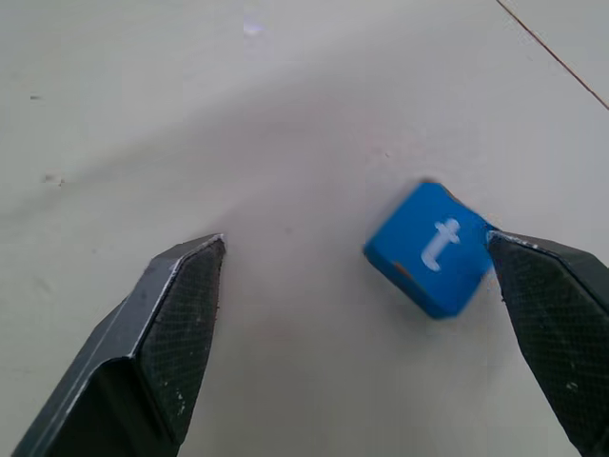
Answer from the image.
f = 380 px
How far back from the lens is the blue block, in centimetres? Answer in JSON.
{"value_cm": 10.2}
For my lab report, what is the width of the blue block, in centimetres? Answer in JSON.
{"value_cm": 2.9}
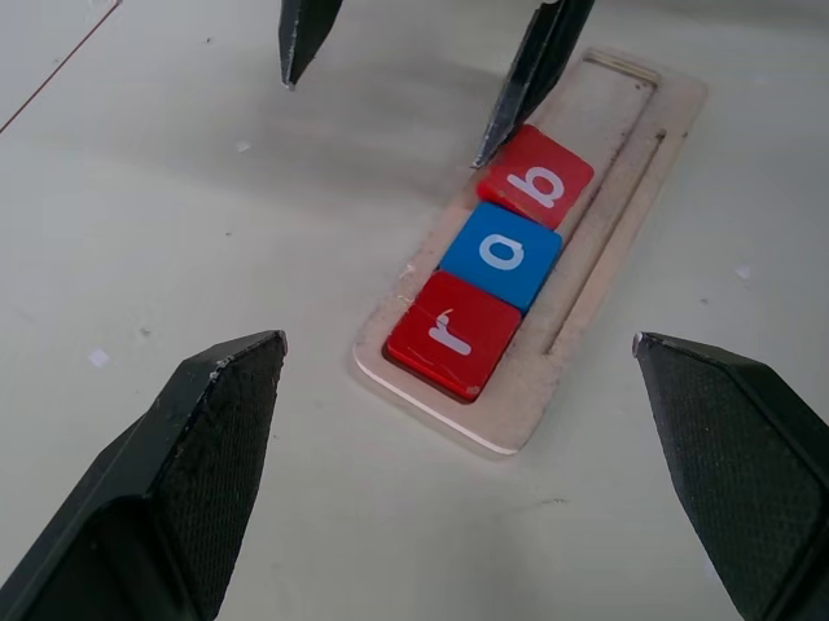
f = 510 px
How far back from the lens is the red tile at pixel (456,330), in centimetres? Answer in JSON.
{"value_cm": 15.4}
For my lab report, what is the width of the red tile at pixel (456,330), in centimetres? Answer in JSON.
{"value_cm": 3.1}
